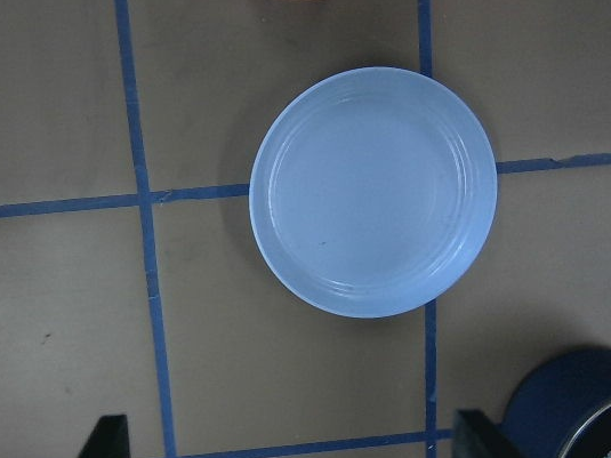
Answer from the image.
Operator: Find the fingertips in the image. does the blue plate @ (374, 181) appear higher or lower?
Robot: higher
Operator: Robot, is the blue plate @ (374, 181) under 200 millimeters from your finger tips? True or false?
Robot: false
